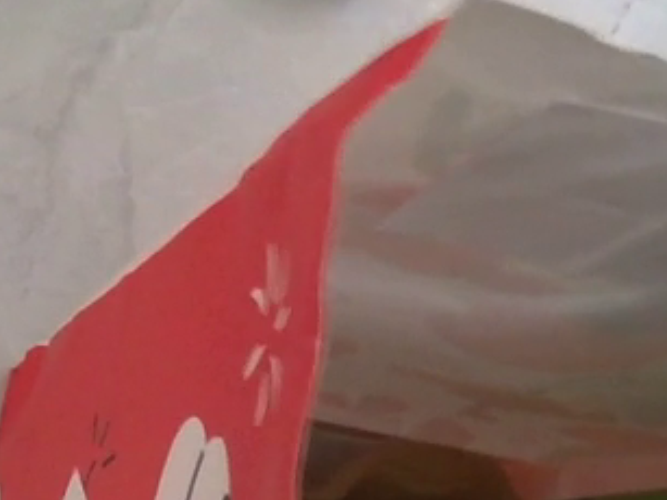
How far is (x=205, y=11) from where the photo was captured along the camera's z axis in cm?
37.3

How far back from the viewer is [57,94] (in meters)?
0.330

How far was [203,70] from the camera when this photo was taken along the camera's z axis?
14.39 inches

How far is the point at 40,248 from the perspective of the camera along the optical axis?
1.027 feet

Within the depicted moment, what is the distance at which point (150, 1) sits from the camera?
361 millimetres

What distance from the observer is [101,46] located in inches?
13.56

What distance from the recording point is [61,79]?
1.092ft

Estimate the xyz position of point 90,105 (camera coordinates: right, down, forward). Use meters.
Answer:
(-0.098, -0.058, 0.336)

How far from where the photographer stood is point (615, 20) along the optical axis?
50.5cm

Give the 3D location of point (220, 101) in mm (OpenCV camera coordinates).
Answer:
(-49, -64, 366)

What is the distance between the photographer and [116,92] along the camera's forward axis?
34.3cm

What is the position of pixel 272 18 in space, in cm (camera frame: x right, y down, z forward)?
(-2.8, -10.6, 38.9)
